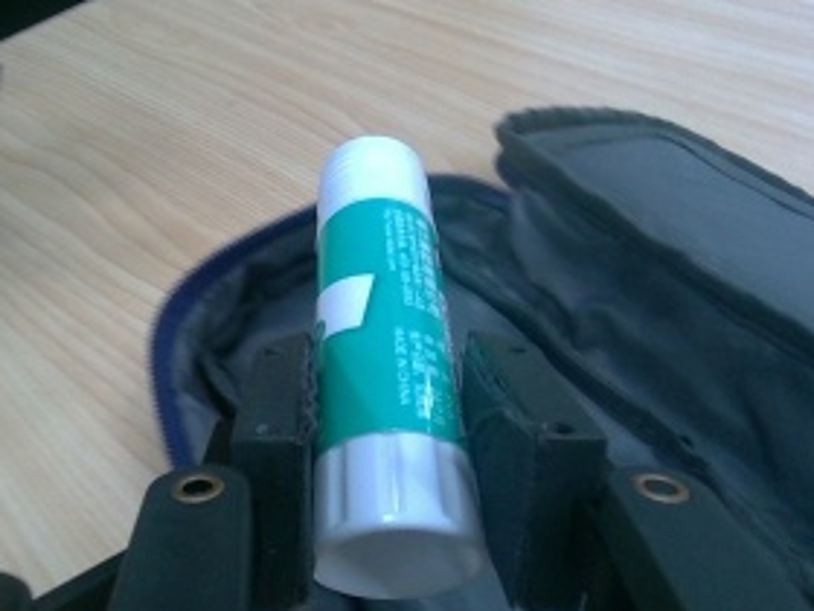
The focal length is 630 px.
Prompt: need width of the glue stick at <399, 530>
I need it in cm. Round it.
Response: Roughly 2 cm.

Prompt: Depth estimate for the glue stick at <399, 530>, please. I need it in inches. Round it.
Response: Roughly 3 in.

